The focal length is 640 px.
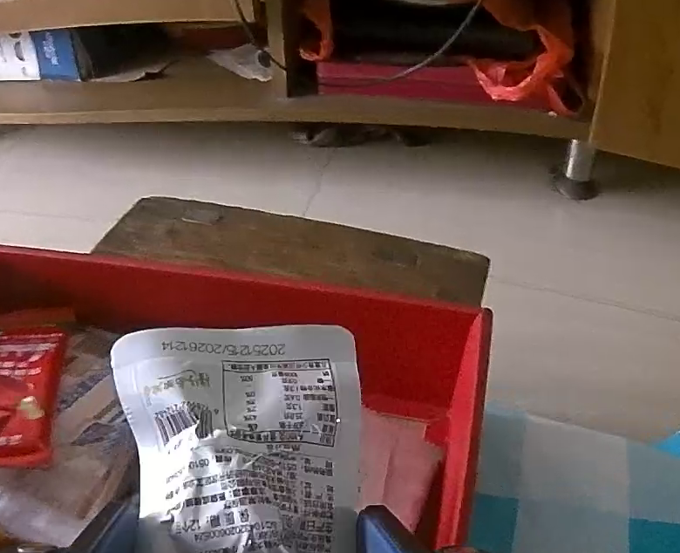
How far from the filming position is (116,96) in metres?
0.917

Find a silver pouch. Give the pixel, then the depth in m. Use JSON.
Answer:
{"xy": [245, 460], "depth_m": 0.135}

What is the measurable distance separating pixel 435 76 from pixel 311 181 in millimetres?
239

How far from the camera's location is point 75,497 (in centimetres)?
21.8

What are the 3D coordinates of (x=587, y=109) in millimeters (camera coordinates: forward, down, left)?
(784, -221, -322)

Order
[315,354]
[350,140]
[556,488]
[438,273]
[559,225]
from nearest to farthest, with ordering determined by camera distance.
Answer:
[315,354], [556,488], [438,273], [559,225], [350,140]

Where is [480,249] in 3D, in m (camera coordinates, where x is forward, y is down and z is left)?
(0.813, -0.037, -0.178)

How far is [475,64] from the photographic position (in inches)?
30.86

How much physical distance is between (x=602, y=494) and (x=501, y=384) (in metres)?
0.385

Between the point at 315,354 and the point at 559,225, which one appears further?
the point at 559,225

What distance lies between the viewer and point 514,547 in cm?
25.9

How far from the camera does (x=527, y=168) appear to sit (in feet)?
3.113

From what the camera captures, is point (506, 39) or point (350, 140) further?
point (350, 140)

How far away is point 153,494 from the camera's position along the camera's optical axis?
0.130 m

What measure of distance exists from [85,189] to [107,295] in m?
0.697

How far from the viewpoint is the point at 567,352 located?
2.260 ft

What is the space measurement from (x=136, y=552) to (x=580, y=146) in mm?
851

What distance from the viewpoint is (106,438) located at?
24.8cm
